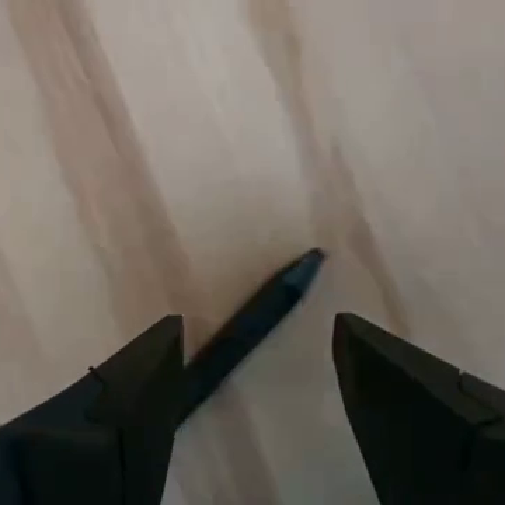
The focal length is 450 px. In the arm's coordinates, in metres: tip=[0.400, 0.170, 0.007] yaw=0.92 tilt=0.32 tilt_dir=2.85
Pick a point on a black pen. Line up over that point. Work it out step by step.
Black pen: pixel (285, 285)
Where the gripper would land: (258, 324)
Error right in the image ≈ 0.007 m
Error up in the image ≈ 0.010 m
Image right, in the arm's axes = (cos(yaw), sin(yaw)) = (cos(0.92), sin(0.92)) = (0.606, 0.796)
Image up, in the arm's axes = (-sin(yaw), cos(yaw)) = (-0.796, 0.606)
Move = error right * image right + error up * image up = 0.007 * (0.606, 0.796) + 0.010 * (-0.796, 0.606) = (-0.004, 0.012) m
New position = tip + move = (0.400, 0.170) + (-0.004, 0.012) = (0.396, 0.182) m
Length of the move = sqrt((-0.004)^2 + 0.012^2) = 0.013 m
Already lined up (within 0.02 m)? 0.013 < 0.02, so yes
